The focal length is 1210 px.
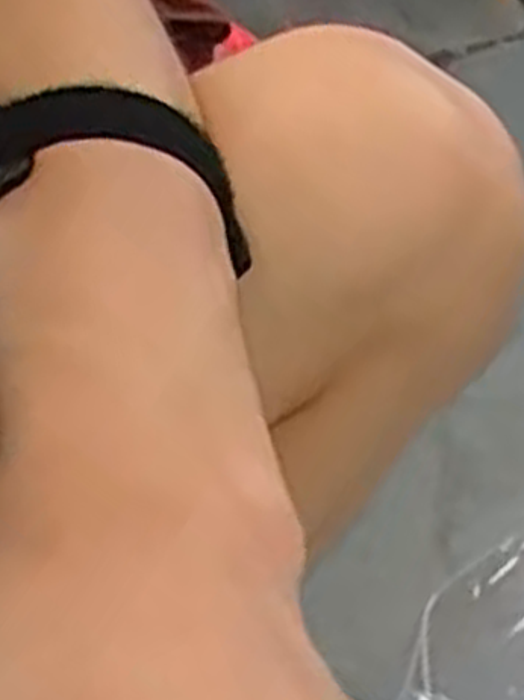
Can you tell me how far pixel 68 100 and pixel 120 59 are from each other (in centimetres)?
2.4

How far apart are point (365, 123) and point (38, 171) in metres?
0.102

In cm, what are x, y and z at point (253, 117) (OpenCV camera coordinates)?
(-0.2, -6.8, 34.9)

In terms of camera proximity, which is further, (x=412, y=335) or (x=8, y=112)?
(x=412, y=335)

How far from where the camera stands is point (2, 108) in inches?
11.59

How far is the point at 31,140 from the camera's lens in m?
0.287

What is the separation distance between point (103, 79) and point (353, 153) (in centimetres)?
7.5

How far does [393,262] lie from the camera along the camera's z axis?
1.120ft

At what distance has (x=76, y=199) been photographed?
0.276m

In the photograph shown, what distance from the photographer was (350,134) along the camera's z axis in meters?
0.339

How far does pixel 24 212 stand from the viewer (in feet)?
0.901

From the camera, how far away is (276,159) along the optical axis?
0.344 m

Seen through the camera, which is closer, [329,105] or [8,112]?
[8,112]

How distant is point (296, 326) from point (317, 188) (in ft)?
0.153

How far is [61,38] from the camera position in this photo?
0.310 meters

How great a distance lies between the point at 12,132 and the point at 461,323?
0.147 meters

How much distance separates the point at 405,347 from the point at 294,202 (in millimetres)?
58

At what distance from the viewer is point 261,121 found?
0.348 m

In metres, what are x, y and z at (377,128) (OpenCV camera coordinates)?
(0.033, -0.063, 0.337)

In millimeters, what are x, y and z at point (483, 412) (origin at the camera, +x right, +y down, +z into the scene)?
(161, 46, 869)
